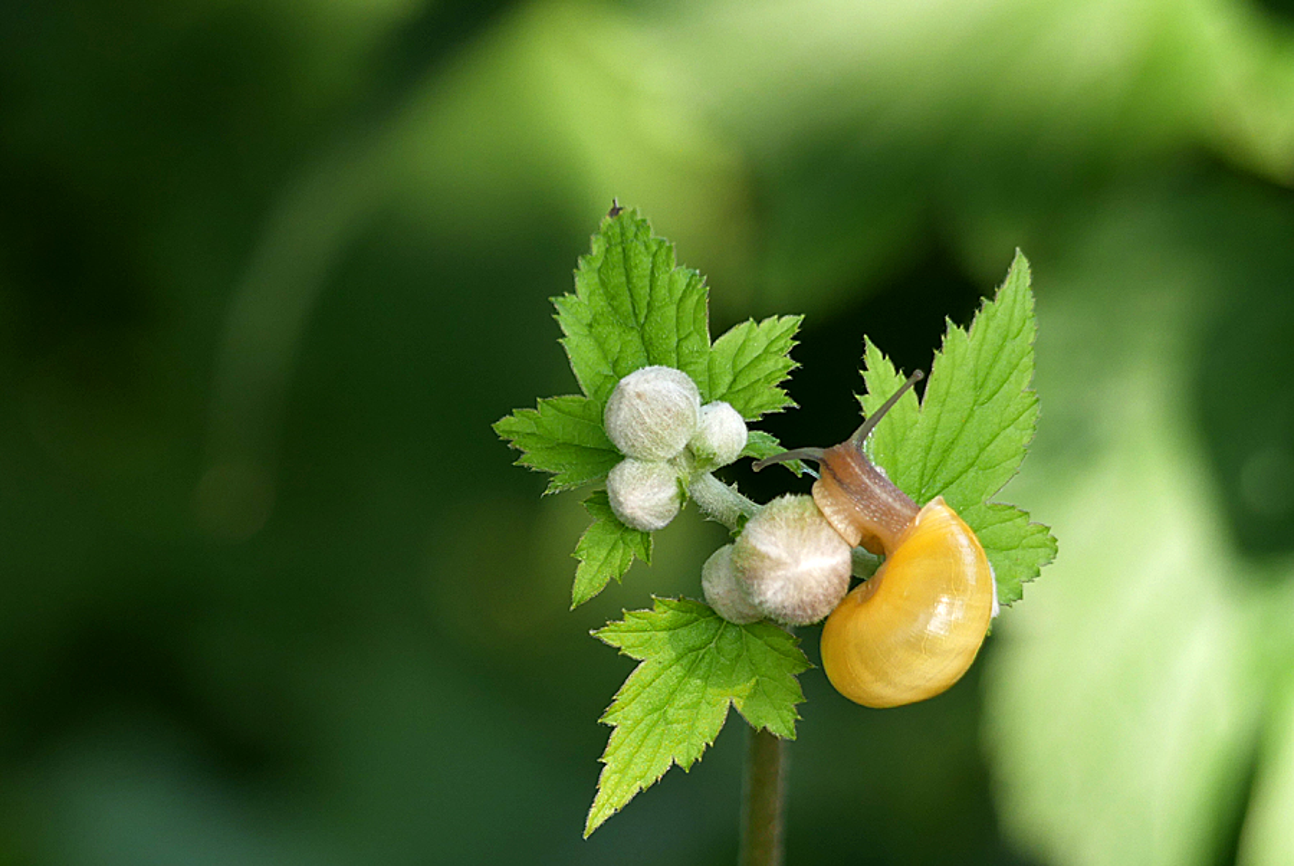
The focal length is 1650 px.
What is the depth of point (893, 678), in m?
0.145
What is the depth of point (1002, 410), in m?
0.170
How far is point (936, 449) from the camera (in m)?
0.173
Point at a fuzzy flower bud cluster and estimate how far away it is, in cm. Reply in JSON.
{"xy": [662, 442], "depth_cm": 15.1}
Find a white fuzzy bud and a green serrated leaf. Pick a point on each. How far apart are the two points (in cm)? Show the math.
White fuzzy bud: at (792, 561), depth ≈ 14.5 cm
Green serrated leaf: at (971, 429), depth ≈ 17.2 cm
Gap across the image ≈ 2.4 cm
Depth gap = 17.2 − 14.5 = 2.7 cm
Distance = √(gap across the image² + depth gap²) = √(2.4² + 2.7²) = 3.6 cm
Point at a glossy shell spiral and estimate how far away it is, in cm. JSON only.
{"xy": [913, 616], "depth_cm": 14.3}
